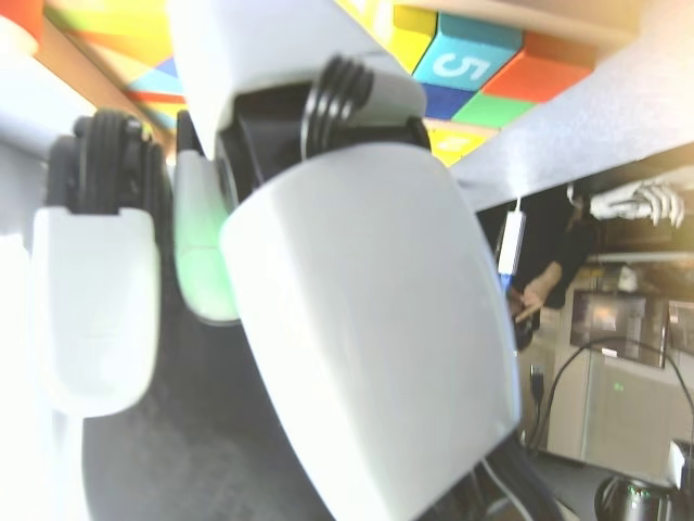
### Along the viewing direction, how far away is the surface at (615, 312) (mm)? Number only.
1937

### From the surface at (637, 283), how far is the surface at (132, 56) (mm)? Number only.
2321

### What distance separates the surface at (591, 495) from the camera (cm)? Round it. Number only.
45

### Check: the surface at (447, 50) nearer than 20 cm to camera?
Yes

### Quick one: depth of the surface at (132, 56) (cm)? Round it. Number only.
18

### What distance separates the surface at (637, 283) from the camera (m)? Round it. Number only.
1.79

